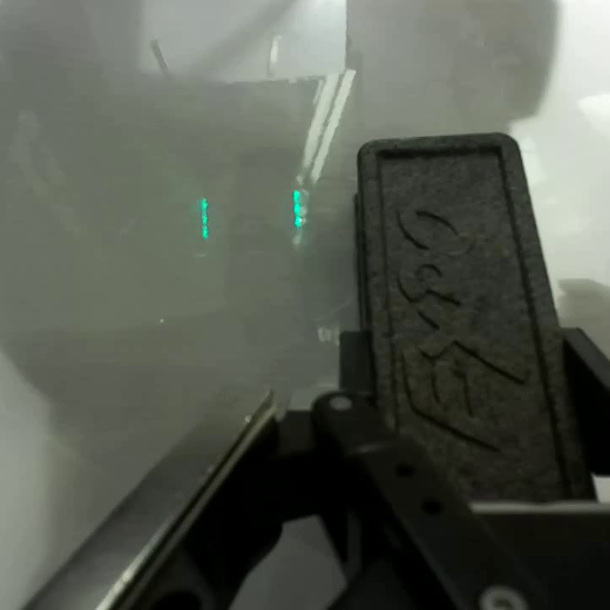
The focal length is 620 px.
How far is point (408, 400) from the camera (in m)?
0.151
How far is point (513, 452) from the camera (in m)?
0.141
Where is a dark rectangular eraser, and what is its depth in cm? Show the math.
Location: (454, 286)
Edge pixels: (371, 341), (554, 304)
Size in pixels = sqrt((554 - 371)**2 + (341 - 304)**2) = 187 px
Real size ~ 5.0 cm
Distance = focal length * real size / size in pixels = 620 * 5.0 / 187 = 16.6 cm
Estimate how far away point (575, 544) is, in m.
0.089
